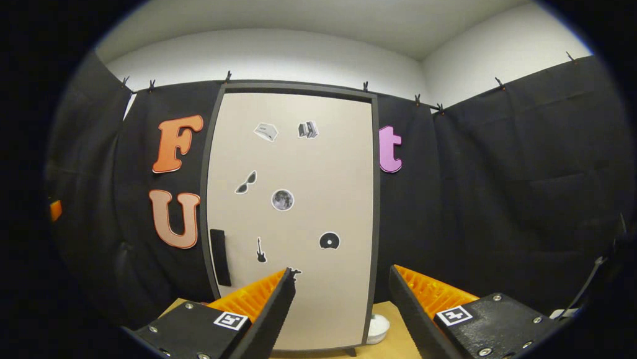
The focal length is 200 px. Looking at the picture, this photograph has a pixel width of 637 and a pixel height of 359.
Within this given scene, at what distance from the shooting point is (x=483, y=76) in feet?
2.949

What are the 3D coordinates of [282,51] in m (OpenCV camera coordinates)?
(-0.297, -1.075, 1.172)

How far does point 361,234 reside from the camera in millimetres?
416

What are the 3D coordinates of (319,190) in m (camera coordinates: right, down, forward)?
(0.001, 0.027, 0.406)

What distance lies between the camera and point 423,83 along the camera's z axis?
1551 millimetres

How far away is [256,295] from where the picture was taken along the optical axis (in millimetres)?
102

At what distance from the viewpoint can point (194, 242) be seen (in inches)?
31.09

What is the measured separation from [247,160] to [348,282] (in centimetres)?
37.5

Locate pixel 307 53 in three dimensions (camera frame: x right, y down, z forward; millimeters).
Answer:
(-114, -1098, 1229)

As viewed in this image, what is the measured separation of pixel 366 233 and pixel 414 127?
956 millimetres

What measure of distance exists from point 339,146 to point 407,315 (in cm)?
38.3

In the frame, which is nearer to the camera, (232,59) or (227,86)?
(227,86)

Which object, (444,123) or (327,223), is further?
(444,123)

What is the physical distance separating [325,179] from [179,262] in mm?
983

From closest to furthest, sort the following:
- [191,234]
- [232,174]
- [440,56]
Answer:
[232,174] < [191,234] < [440,56]

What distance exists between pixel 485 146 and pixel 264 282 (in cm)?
116.0

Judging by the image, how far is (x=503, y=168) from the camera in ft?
2.143

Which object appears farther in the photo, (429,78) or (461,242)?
(429,78)

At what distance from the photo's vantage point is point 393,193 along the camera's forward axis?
966mm

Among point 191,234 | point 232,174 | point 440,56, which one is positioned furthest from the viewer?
point 440,56

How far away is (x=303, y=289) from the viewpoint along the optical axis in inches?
14.76

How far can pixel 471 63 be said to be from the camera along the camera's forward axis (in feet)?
3.182

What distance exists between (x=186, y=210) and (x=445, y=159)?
1.484m
